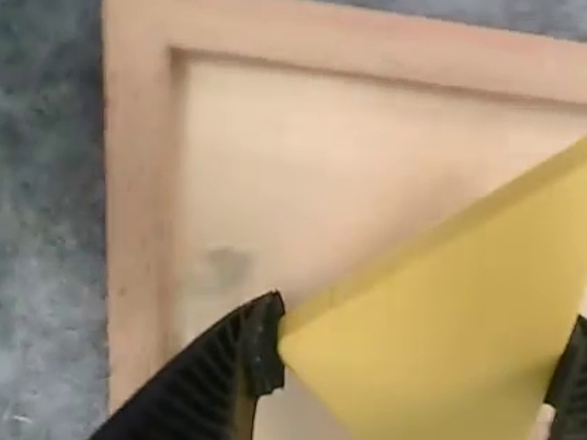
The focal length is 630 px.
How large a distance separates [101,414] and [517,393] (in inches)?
3.50

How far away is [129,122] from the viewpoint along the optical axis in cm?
11.3

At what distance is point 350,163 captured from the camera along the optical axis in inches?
4.78

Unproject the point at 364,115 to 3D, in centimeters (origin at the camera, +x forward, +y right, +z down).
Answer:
(11.8, 1.3, -2.0)

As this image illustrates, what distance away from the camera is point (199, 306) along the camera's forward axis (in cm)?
13.3

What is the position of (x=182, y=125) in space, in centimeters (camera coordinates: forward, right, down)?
(11.7, -2.0, -1.7)

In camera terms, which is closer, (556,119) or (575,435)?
(575,435)

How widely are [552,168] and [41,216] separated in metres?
0.093

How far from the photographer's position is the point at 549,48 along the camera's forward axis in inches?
4.31

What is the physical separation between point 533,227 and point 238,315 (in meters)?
0.054

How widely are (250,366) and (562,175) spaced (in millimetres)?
59

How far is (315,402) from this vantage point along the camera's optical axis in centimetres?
14.4

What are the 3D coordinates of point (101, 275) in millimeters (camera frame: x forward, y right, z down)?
(132, -38, 11)

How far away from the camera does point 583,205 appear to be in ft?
0.300

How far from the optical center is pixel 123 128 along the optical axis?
0.114 metres

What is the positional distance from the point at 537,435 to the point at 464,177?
75mm

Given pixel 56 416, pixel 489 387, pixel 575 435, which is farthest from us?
pixel 56 416

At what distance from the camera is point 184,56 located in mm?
112

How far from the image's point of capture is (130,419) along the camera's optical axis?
9.4 cm

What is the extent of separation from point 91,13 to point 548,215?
0.083m

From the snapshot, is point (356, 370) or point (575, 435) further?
point (356, 370)

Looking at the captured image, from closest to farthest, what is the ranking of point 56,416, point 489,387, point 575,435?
point 575,435
point 489,387
point 56,416

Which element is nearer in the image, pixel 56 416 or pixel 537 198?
pixel 537 198
